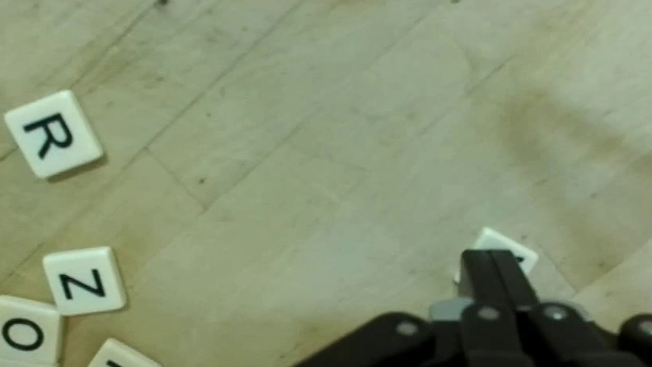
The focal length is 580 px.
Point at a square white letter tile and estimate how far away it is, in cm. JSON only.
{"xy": [49, 127], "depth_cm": 15.2}
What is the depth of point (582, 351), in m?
0.11
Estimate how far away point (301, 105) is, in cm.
15.7
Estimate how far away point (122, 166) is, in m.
0.16
